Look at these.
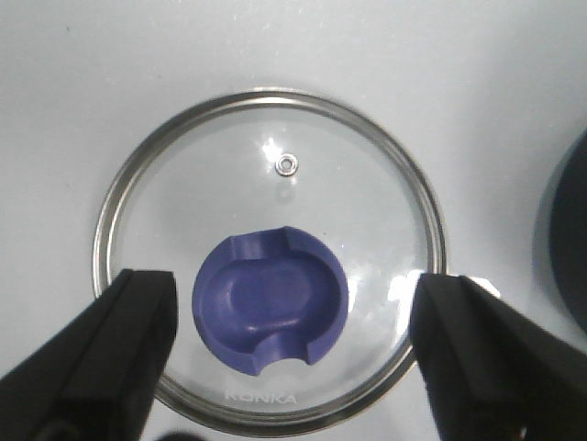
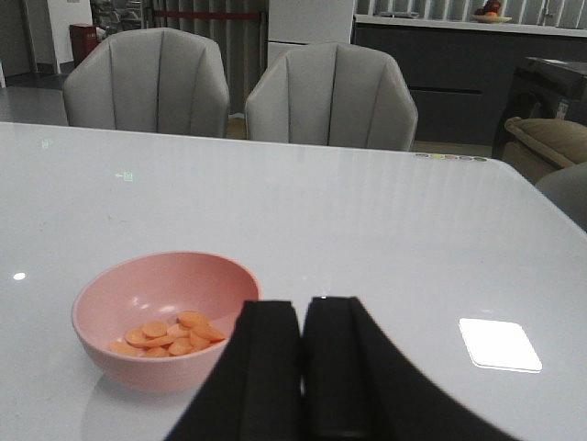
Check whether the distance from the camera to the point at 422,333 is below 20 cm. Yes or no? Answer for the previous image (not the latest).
yes
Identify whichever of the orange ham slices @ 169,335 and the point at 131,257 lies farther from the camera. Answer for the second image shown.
the point at 131,257
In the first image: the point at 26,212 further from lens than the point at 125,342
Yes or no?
yes
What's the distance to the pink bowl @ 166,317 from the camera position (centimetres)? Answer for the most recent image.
38.9 cm
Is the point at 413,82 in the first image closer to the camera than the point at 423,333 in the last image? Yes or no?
yes
